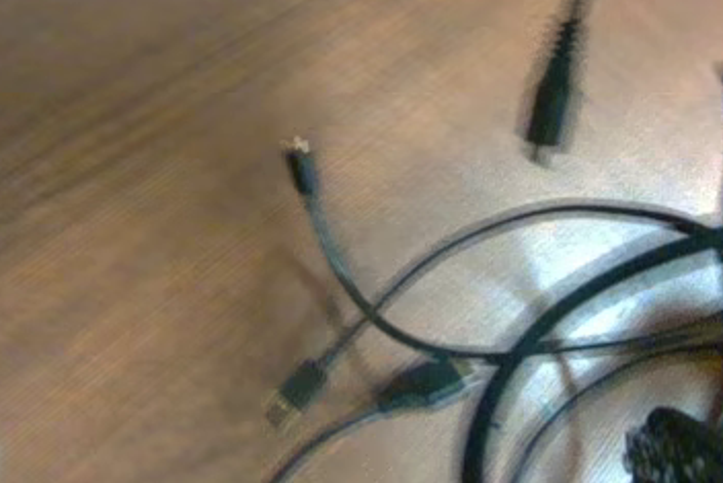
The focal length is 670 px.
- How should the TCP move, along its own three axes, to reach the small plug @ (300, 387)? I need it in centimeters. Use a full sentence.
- In the end effector's frame, the offset from the fingertips to the small plug @ (300, 387) is 1.2 cm to the left, 14.5 cm down and 17.2 cm forward.
